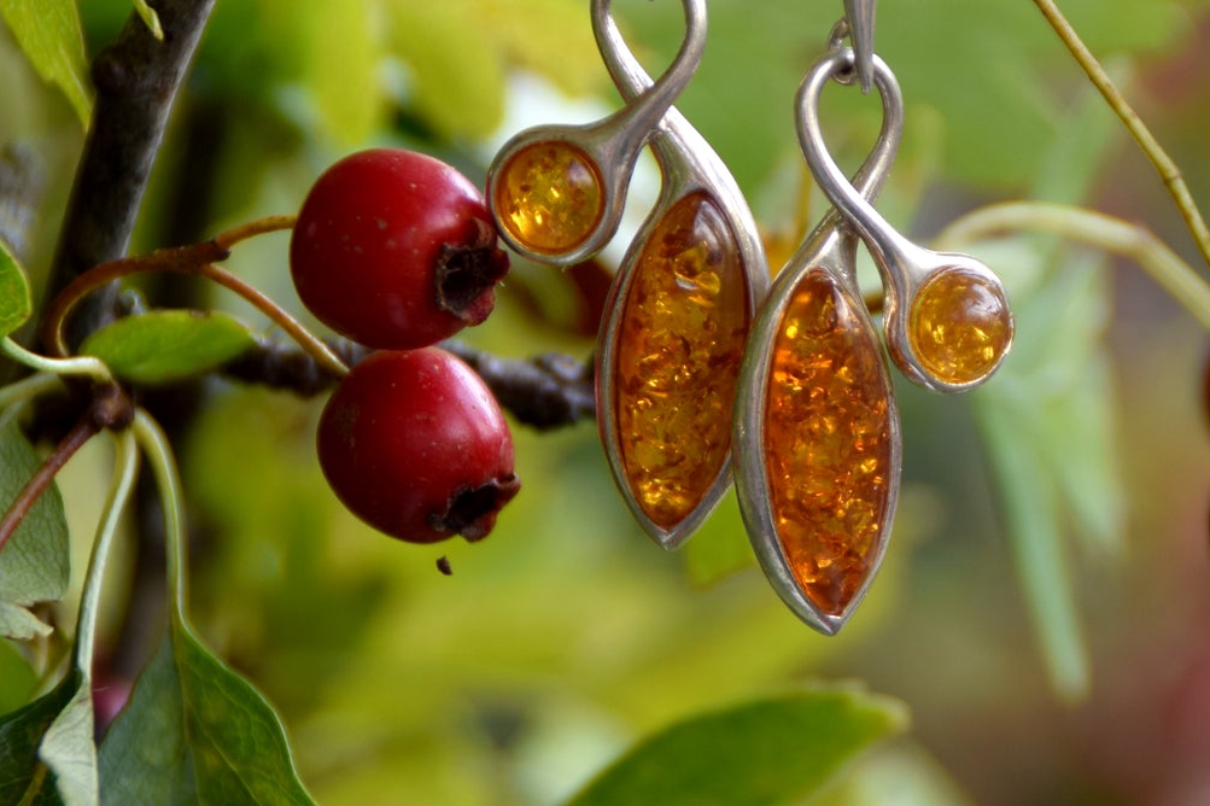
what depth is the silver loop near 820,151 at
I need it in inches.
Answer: 5
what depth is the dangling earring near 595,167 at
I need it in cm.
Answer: 12
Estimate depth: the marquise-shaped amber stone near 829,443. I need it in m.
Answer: 0.12
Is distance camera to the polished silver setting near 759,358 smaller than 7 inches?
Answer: Yes.
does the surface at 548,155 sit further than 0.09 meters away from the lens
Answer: Yes.
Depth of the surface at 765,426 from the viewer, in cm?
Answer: 12
